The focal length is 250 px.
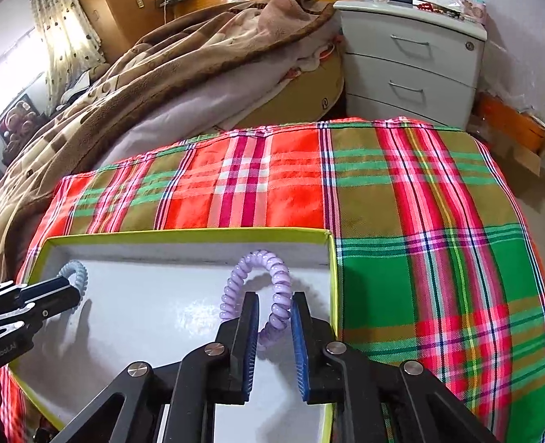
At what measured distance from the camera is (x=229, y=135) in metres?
0.23

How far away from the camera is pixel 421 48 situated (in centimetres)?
43.1

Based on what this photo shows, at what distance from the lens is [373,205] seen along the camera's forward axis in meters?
0.16

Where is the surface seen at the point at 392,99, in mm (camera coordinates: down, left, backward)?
(-355, -341, -604)

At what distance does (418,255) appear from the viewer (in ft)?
0.45

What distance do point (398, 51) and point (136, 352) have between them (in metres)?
0.76

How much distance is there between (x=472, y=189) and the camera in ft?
0.50

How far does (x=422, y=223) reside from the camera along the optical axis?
0.15m

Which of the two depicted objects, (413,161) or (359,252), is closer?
(359,252)

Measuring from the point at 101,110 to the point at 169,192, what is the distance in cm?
37.5

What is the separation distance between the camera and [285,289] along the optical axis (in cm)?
12.0

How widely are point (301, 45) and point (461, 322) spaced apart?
66.5 cm

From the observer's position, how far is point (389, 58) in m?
0.51

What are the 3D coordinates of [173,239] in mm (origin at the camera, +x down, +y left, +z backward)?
(11, 63, -150)

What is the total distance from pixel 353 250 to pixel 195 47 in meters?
0.94

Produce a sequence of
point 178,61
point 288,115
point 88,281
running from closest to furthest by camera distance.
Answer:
point 88,281
point 178,61
point 288,115

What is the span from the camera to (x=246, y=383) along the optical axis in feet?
0.21

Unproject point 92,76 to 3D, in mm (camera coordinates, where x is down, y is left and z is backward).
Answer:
(-1310, 1569, -1496)

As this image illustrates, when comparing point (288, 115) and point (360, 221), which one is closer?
point (360, 221)

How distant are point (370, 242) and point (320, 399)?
0.11 meters

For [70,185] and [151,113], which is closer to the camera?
[70,185]

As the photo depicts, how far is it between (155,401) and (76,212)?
28.2 centimetres

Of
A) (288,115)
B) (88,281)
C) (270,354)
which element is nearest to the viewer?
(270,354)
